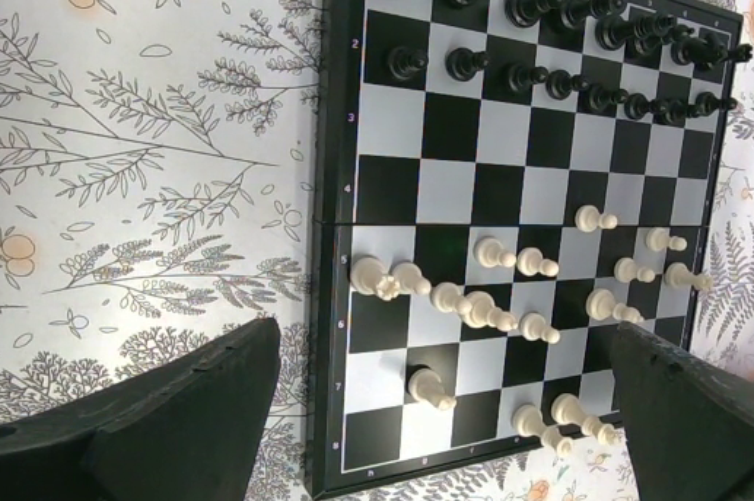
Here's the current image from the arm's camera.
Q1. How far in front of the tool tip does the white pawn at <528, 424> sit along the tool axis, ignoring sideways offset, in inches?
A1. around 2.4 in

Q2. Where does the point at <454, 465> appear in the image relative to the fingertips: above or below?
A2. below

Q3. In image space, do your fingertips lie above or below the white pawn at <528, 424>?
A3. above

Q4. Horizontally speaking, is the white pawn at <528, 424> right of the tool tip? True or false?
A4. true

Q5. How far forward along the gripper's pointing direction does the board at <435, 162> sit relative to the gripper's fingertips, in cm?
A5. around 13.6 cm

